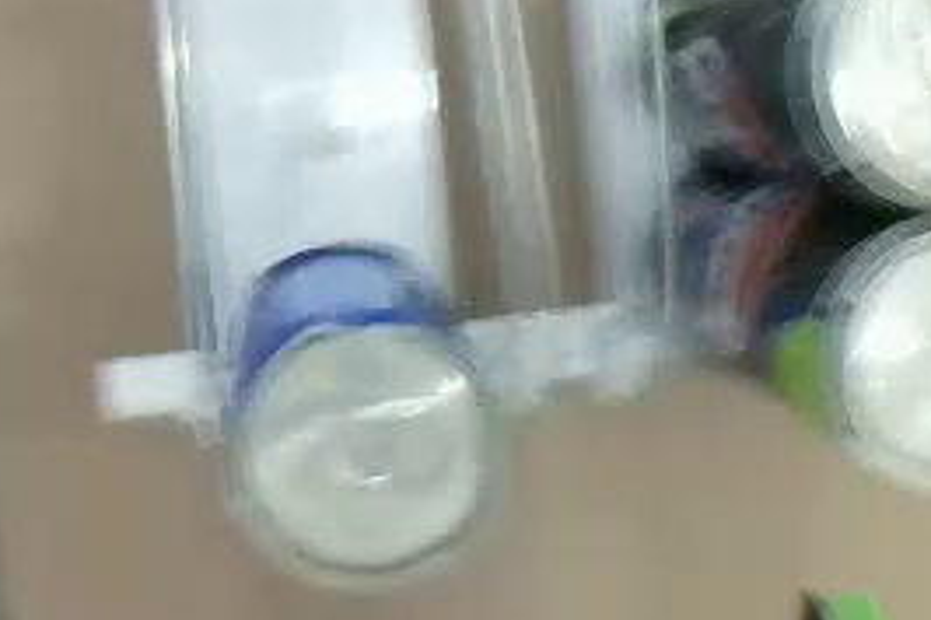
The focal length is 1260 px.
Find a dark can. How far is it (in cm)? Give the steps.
Pixel: (918, 334)
Endpoints: (840, 444), (894, 215)
Span in the image = √((894 - 840)² + (444 - 215)²) = 235 px
Actual span ≈ 4.7 cm
Distance = focal length × actual span / span in the image = 1260 × 4.7 / 235 = 25.2 cm
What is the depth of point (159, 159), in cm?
35.2
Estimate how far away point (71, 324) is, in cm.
35.7
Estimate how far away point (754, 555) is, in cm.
39.4
